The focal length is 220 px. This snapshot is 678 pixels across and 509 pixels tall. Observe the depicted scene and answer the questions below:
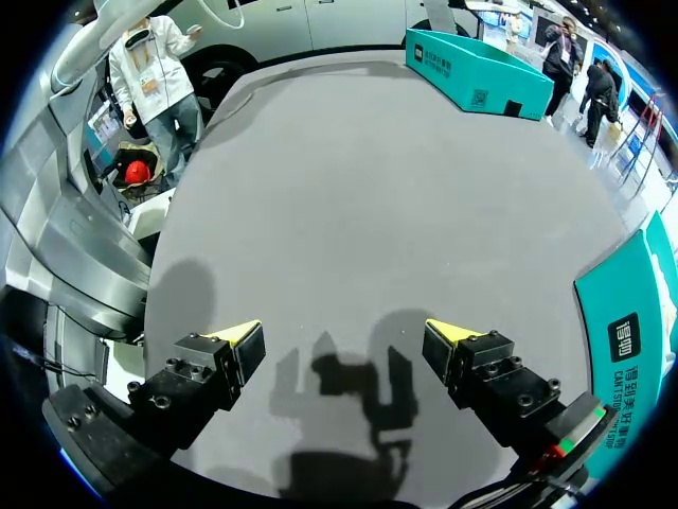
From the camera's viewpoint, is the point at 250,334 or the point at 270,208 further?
the point at 270,208

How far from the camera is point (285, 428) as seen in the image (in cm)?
15.9

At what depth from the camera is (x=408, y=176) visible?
0.290 metres

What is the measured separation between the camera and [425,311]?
0.205 m

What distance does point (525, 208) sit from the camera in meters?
0.245

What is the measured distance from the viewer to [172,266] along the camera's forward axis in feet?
0.866

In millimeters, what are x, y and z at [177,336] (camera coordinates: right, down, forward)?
(-209, 116, 212)

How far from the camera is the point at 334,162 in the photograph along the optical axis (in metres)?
0.318

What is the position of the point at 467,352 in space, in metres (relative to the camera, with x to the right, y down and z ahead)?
(0.046, 0.039, 0.065)

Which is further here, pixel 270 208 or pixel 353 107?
pixel 353 107

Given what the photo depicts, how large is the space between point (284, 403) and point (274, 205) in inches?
9.48

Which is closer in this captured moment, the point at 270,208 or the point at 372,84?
the point at 270,208

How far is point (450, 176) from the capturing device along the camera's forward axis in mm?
284

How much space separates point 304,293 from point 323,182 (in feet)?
0.506

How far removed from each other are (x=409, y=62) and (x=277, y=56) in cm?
191.2

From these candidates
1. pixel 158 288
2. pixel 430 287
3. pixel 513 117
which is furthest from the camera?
pixel 513 117

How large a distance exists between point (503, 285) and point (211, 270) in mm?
354

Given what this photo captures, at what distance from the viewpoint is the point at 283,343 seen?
0.204 m

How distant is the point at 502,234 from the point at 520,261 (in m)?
0.042

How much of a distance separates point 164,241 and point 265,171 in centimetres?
21.0

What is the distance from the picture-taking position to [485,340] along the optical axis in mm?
67

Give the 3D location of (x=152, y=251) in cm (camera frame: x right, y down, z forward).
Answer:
(-66.4, 2.3, 58.1)

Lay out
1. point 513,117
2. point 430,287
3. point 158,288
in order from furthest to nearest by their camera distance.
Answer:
point 513,117 → point 158,288 → point 430,287
